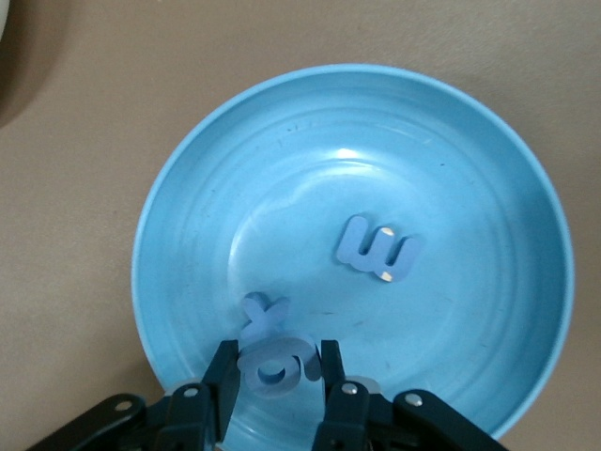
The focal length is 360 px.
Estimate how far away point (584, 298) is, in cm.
18.5
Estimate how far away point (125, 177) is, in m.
0.188
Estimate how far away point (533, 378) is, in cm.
16.3
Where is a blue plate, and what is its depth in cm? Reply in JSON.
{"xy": [315, 147], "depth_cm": 17.4}
